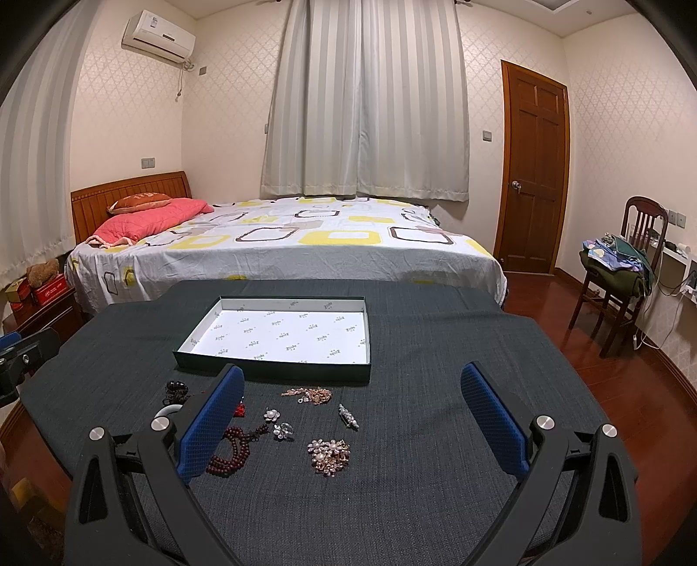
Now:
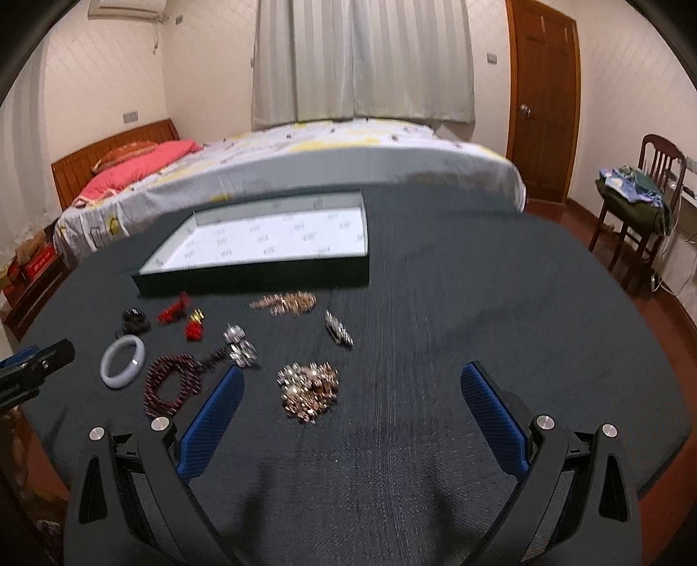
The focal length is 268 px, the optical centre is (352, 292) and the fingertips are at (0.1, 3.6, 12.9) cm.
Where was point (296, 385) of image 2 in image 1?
[322, 453]
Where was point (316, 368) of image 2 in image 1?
[335, 442]
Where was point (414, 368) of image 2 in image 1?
[398, 444]
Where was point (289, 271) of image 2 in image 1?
[309, 370]
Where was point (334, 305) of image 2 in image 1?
[344, 399]
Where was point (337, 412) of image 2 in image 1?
[348, 470]
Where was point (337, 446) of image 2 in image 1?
[349, 490]
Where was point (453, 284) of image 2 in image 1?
[431, 384]
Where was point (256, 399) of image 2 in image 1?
[292, 460]
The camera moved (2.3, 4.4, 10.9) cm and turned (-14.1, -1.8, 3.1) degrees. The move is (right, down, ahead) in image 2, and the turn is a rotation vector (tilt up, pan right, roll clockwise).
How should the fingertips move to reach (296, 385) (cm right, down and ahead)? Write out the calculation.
Same point in image 1: (322, 453)
Lens distortion: large, but it has little effect on this depth
Without the rotation = (322, 453) rotated by (14.1, 1.8, -3.1) degrees = (339, 374)
Shift in x = 339 - 296 = 43 px
Pixels from centre = 339 - 352 = -13 px
Depth = (focal length · move right - pixels from centre · move ahead) / shift = (268 · 2.3 - (-13) · 10.9) / 43 = (616.4 - (-141.7)) / 43 = 758.1 / 43 = 17.6 cm
Right of the camera ≈ -3.9 cm
Down from the camera ≈ 6.5 cm
From the fingertips = (right, down, depth) - fingertips = (-3.9, 6.5, 17.6) - (0.1, 3.6, 12.9) = (-4.0, 2.9, 4.7) cm
Is that point where the fingertips would close? no
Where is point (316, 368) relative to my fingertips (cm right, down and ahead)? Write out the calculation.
Same point in image 1: (335, 442)
Lens distortion: large, but it has little effect on this depth
Without the rotation = (335, 442) rotated by (14.1, 1.8, -3.1) degrees = (350, 365)
Shift in x = 350 - 316 = 34 px
Pixels from centre = 350 - 352 = -2 px
Depth = (focal length · move right - pixels from centre · move ahead) / shift = (268 · 2.3 - (-2) · 10.9) / 34 = (616.4 - (-21.8)) / 34 = 638.2 / 34 = 18.8 cm
Right of the camera ≈ -2.6 cm
Down from the camera ≈ 5.5 cm
From the fingertips = (right, down, depth) - fingertips = (-2.6, 5.5, 18.8) - (0.1, 3.6, 12.9) = (-2.7, 1.9, 5.9) cm
Is that point where the fingertips would close? no
